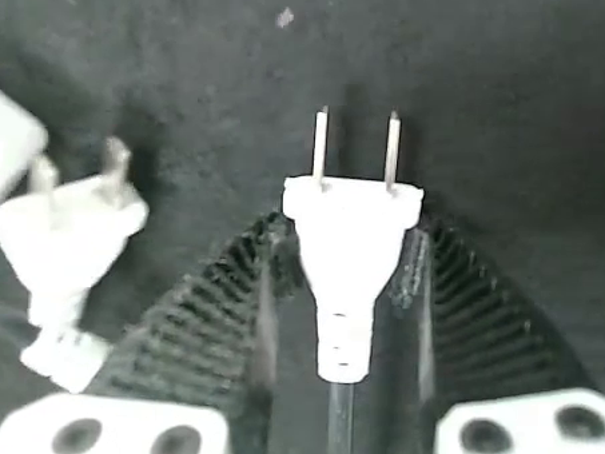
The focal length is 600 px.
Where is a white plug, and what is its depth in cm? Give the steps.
Location: (62, 235)
Edges: (24, 285), (121, 142)
Size in pixels = √((121 - 24)² + (285 - 142)²) = 173 px
Physical size ≈ 3.5 cm
Depth = focal length × physical size / size in pixels = 600 × 3.5 / 173 = 12.1 cm
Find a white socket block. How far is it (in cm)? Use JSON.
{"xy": [3, 135], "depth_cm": 11.4}
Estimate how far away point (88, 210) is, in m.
0.120
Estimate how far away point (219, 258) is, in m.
0.109
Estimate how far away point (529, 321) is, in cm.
9.5
